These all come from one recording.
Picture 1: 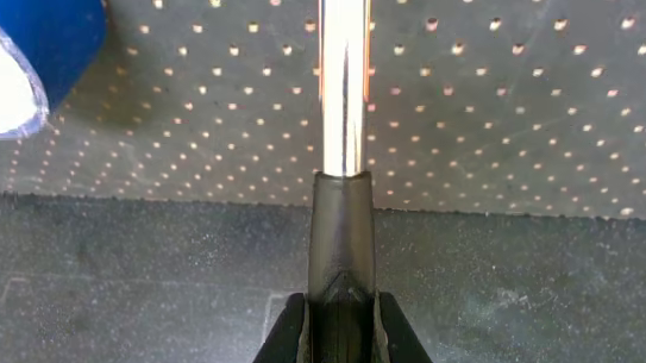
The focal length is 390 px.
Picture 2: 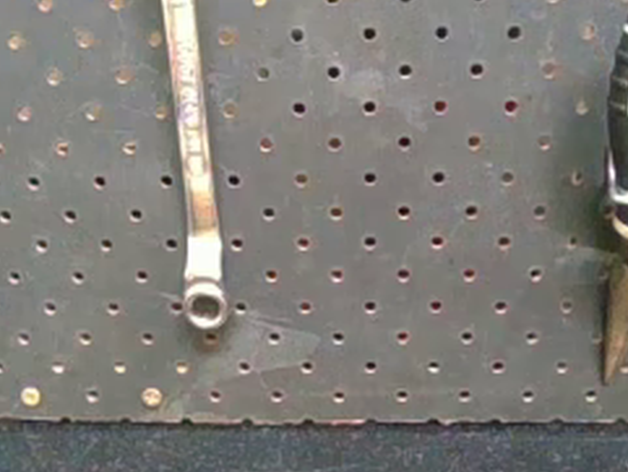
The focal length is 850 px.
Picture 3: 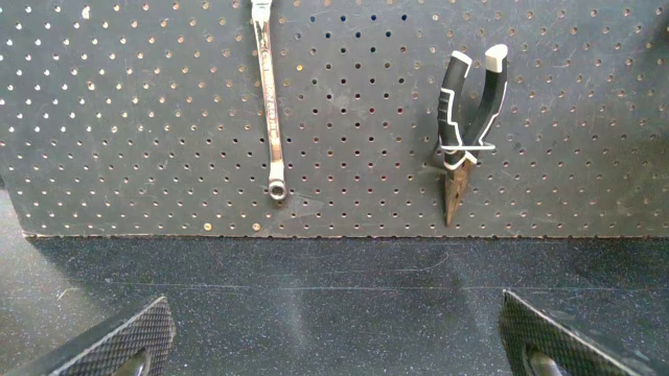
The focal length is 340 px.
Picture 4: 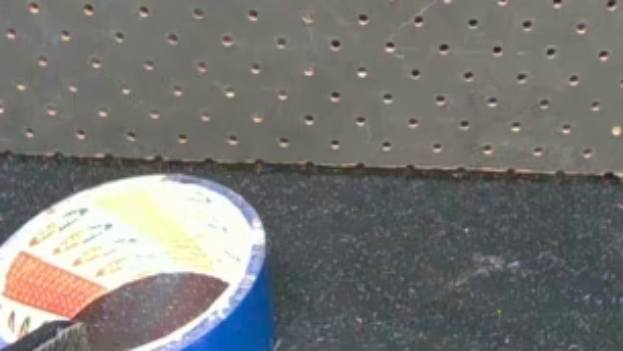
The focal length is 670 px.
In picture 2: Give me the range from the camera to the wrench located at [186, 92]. about 31.4 cm
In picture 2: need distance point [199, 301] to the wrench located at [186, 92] about 8.4 cm
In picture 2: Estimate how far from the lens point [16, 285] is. about 34.7 cm
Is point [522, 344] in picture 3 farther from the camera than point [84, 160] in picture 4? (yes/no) no
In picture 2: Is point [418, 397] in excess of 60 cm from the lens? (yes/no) no
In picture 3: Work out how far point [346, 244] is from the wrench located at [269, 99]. about 16.4 cm
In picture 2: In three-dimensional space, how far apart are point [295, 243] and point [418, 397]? about 8.4 cm
